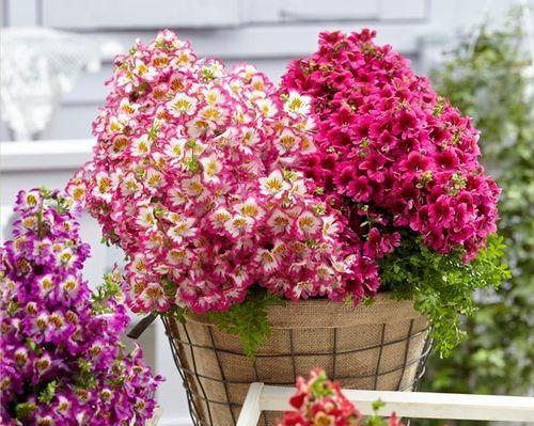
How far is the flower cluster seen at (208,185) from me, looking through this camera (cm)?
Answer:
177.1
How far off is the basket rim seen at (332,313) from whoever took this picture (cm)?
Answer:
188.2
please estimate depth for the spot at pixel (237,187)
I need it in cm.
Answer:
178.7
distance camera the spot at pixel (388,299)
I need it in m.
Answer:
1.899
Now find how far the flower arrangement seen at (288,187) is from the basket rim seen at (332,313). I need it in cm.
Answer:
19.1
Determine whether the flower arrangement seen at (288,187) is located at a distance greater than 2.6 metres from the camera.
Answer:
No
